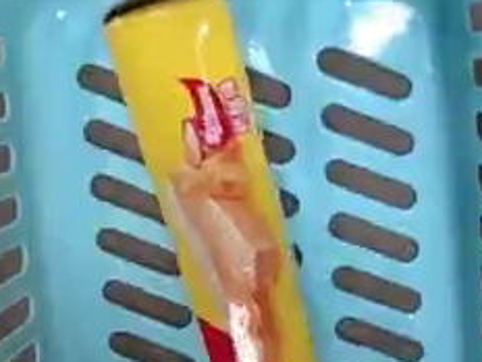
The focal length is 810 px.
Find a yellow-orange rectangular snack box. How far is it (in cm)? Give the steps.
Position in the image: (171, 38)
Opposite edges: (200, 319), (299, 293)
Size in pixels = √((299 - 200)² + (319 - 293)²) = 102 px
Real size ≈ 2.9 cm
Depth = focal length · real size / size in pixels = 810 · 2.9 / 102 = 23.0 cm
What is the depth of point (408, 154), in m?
0.321
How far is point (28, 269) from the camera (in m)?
0.307
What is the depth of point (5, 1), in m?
0.282
